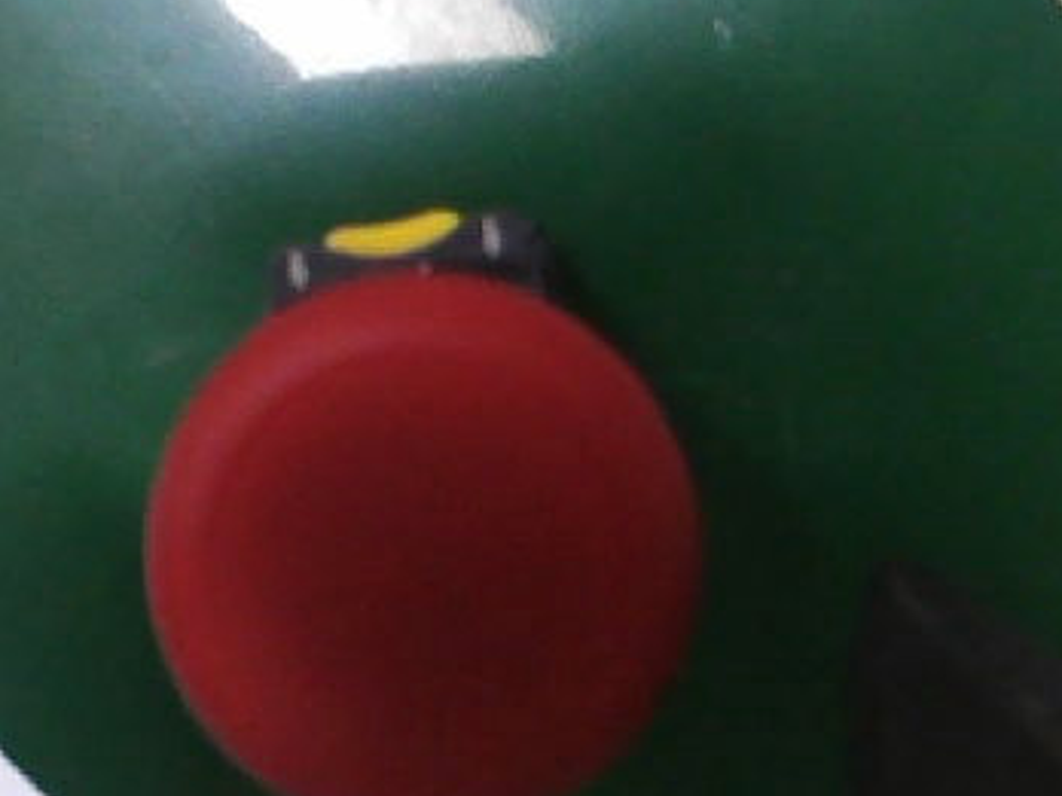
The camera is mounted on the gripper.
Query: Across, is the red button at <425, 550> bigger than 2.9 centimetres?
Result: Yes.
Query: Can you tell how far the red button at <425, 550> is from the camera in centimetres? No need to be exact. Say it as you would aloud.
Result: Eleven centimetres.
